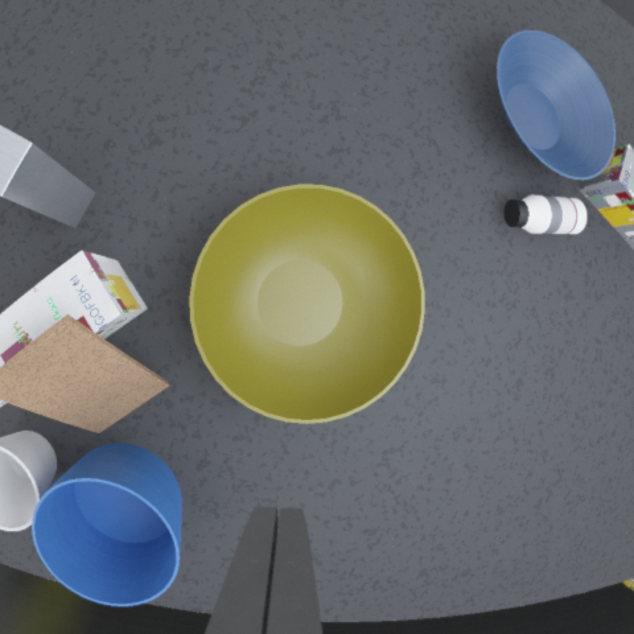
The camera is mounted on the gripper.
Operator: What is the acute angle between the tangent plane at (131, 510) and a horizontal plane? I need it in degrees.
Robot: 0°.
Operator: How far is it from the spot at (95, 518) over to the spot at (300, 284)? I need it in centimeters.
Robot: 31.4 cm.
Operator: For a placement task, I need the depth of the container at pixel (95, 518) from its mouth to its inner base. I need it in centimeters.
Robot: 9.5 cm.
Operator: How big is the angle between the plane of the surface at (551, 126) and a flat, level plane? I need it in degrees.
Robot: 0°.
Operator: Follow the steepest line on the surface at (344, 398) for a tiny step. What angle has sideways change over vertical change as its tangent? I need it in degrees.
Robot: 25°.
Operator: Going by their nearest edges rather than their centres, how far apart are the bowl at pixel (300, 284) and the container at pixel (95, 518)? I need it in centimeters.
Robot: 10.1 cm.
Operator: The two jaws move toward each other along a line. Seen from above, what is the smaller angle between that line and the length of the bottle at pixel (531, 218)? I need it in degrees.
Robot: 5°.
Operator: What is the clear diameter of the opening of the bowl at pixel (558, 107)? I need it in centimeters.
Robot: 17.8 cm.
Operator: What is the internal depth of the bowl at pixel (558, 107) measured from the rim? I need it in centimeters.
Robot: 5.4 cm.
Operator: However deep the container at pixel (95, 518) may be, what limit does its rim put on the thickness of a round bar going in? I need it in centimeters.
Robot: 12.0 cm.
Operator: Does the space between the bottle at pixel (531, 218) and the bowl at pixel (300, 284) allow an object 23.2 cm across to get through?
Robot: Nope.
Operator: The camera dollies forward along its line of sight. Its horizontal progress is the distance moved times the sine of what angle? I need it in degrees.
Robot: 12°.
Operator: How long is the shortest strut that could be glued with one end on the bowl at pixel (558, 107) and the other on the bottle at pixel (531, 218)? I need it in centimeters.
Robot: 3.0 cm.
